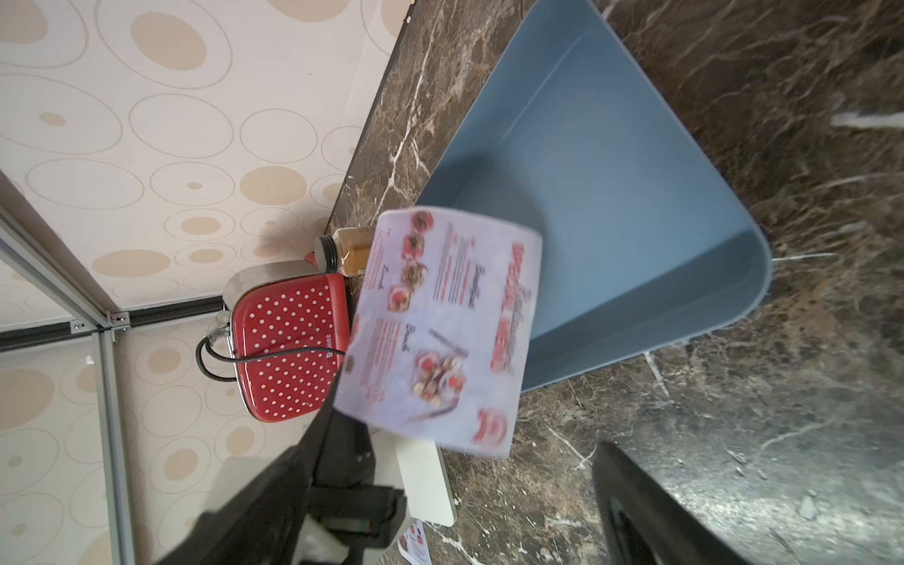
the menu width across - 0.127m
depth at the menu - 0.205m
